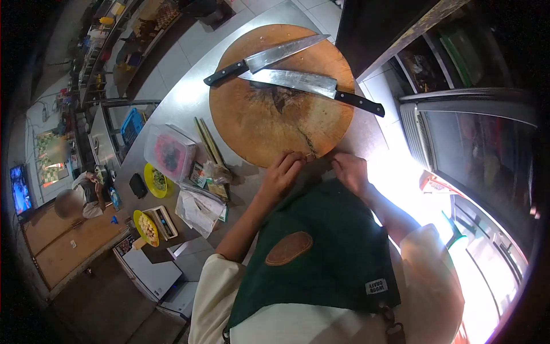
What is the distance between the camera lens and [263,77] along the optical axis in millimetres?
398

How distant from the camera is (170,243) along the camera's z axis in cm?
94.8

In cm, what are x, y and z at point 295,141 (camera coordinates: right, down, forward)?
(5.4, -8.0, 43.1)

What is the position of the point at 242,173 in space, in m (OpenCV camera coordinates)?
(-0.105, 0.001, 0.581)

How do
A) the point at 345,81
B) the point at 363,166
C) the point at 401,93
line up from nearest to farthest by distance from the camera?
the point at 345,81 < the point at 363,166 < the point at 401,93

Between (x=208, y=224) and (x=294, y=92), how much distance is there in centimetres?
58.4

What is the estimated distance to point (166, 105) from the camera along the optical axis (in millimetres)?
566

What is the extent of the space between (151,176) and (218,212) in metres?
0.394

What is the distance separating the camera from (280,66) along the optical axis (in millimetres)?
380

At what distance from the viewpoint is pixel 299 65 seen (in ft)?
1.212

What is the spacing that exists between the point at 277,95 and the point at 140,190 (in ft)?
2.823

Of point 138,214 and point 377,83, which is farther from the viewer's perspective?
point 377,83

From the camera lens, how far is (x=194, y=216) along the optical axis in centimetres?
66.8

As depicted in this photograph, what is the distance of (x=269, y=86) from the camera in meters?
0.406

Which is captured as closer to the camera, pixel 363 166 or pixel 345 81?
pixel 345 81

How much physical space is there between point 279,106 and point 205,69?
352mm

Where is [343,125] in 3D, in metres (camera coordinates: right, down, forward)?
(0.169, -0.116, 0.390)

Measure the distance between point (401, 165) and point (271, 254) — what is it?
1.603 metres

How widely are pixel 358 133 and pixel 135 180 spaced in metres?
1.052

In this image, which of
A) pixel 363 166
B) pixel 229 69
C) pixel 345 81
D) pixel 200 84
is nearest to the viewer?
pixel 345 81

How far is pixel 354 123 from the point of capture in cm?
45.7

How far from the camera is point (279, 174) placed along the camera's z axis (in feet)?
1.248

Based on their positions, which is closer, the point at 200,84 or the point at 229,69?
the point at 229,69
